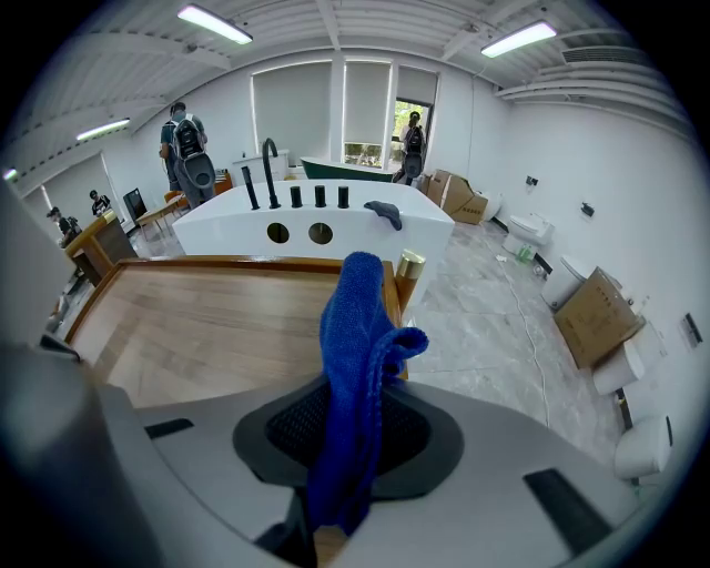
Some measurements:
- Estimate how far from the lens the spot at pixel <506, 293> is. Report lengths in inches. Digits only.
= 45.2
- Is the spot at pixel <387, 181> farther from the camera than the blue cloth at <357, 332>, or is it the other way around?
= spot at pixel <387, 181>
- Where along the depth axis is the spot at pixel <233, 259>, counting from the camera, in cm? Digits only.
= 19.2
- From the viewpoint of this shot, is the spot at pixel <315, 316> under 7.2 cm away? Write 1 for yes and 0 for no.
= 0
